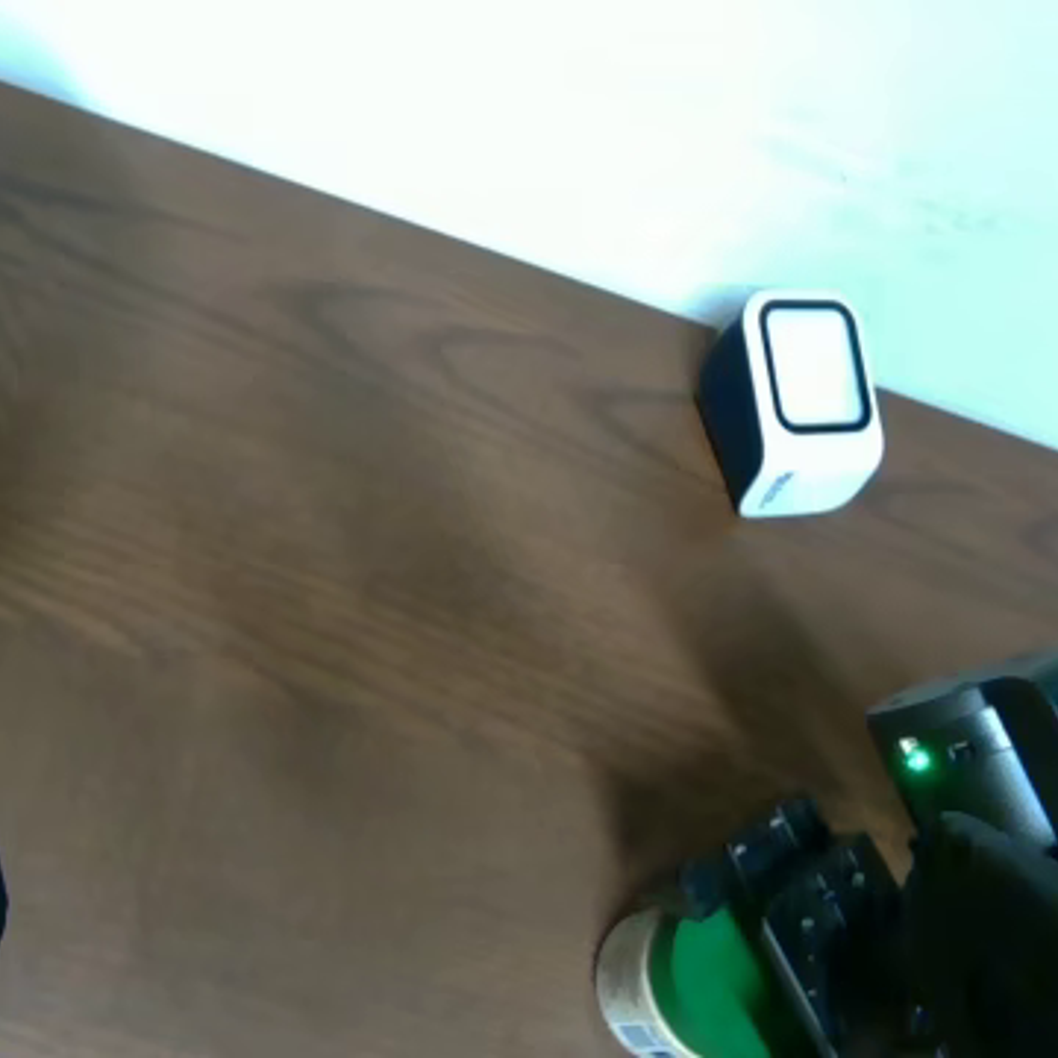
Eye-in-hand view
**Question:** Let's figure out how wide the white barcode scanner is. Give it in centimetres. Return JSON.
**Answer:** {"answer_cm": 10.1}

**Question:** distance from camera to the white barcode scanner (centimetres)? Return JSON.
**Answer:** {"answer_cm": 56.4}

